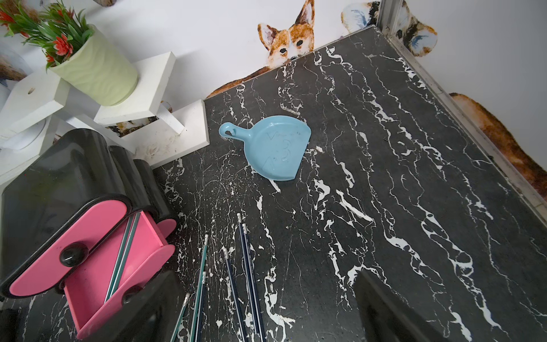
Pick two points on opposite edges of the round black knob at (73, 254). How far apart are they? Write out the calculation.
Actual size ≈ 2.9 cm
Edge pixels: (66, 247), (81, 262)
Size in the image = √((81 − 66)² + (262 − 247)²) = 21 px
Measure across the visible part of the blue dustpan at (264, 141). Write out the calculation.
Actual size ≈ 20.2 cm
Edge pixels: (221, 125), (302, 156)
Size in the image = √((302 − 221)² + (156 − 125)²) = 87 px
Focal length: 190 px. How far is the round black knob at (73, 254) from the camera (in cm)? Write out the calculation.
Distance from the camera = focal length × actual size / size in the image = 190 × 2.9 / 21 = 26.2 cm
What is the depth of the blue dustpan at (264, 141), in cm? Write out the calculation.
Distance from the camera = focal length × actual size / size in the image = 190 × 20.2 / 87 = 44.1 cm
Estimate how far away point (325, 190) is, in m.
0.361
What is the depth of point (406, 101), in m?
0.382
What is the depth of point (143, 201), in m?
0.340
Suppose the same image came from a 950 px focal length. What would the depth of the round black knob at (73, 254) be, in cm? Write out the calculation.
Distance from the camera = focal length × actual size / size in the image = 950 × 2.9 / 21 = 131.2 cm
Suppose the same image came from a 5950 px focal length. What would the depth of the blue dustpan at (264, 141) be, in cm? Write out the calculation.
Distance from the camera = focal length × actual size / size in the image = 5950 × 20.2 / 87 = 1381.5 cm
